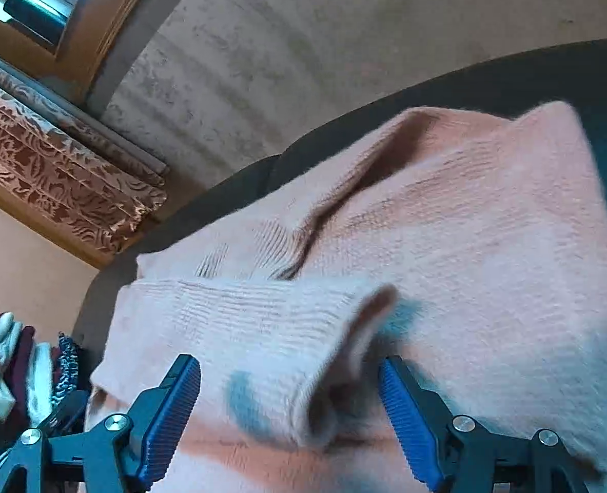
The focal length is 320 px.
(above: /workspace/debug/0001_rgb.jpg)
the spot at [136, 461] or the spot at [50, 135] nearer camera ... the spot at [136, 461]
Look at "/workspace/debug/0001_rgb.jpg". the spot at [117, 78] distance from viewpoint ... 48.1 cm
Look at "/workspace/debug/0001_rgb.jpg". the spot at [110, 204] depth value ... 61.7 cm
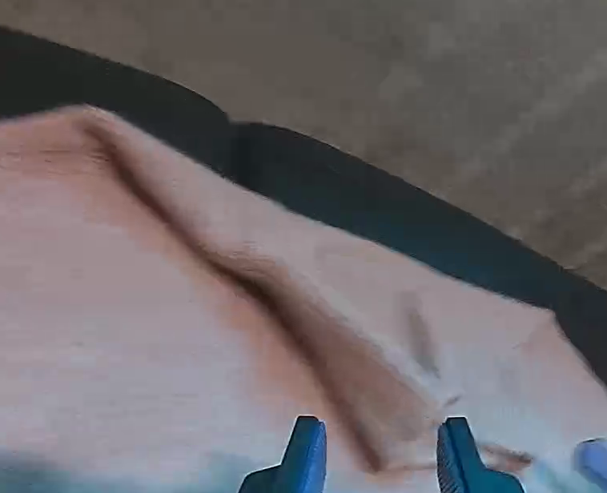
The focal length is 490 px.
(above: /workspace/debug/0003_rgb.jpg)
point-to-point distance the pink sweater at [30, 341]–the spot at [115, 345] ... 3.0 cm
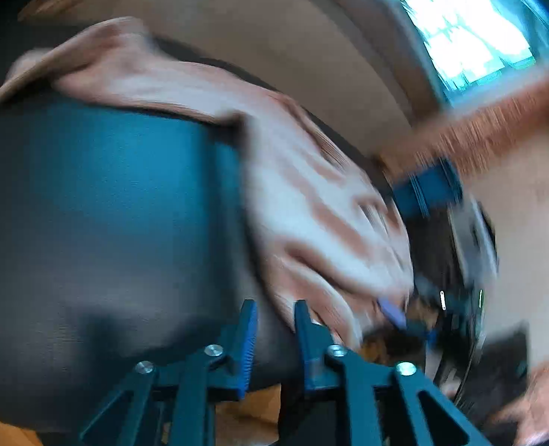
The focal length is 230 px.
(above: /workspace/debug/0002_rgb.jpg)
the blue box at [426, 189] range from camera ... 93.8 cm
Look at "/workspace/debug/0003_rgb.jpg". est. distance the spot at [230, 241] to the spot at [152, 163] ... 4.7 cm
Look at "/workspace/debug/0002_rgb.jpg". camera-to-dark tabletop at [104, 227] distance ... 12.5 cm
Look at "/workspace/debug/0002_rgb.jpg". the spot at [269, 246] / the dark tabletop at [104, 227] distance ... 13.1 cm
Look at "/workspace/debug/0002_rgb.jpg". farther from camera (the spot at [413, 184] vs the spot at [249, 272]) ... the spot at [413, 184]
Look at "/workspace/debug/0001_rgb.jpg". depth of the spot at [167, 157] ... 66.7 cm
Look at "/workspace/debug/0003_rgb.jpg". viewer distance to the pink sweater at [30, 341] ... 14.4 cm
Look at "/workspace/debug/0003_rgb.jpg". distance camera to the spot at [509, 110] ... 46.5 cm
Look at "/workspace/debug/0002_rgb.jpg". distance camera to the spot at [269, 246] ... 19.2 cm
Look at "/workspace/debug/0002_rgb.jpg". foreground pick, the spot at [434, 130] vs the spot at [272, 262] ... the spot at [272, 262]
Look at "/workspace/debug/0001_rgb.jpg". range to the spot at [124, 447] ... 6.1 cm
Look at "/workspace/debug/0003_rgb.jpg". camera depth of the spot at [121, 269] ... 17.9 cm
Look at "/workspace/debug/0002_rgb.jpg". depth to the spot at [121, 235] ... 13.2 cm
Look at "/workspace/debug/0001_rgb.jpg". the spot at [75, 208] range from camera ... 60.9 cm
